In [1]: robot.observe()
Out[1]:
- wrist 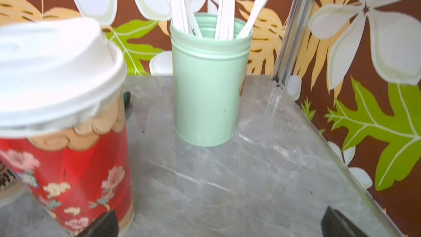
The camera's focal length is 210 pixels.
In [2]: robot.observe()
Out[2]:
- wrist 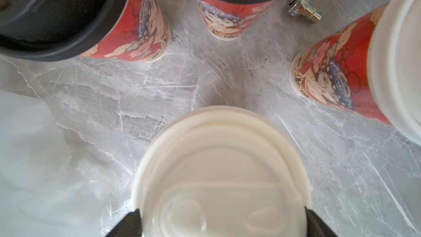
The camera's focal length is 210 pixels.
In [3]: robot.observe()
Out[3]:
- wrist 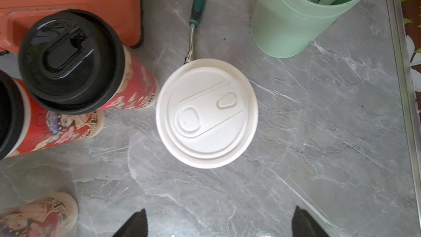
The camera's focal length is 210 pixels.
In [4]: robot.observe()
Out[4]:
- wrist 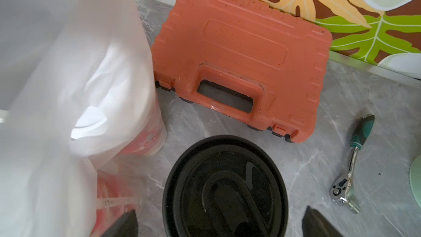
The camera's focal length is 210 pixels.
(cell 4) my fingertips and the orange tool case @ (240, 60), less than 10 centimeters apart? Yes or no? no
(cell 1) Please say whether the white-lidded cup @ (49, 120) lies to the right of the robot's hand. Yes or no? no
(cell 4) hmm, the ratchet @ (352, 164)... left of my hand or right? right
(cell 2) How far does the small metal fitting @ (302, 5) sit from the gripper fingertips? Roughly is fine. ~23 centimeters
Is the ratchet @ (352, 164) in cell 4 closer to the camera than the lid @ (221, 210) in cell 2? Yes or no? no
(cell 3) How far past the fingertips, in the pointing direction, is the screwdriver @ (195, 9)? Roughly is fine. ~31 centimeters
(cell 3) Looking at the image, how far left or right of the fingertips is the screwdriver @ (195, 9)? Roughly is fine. 4 centimeters left
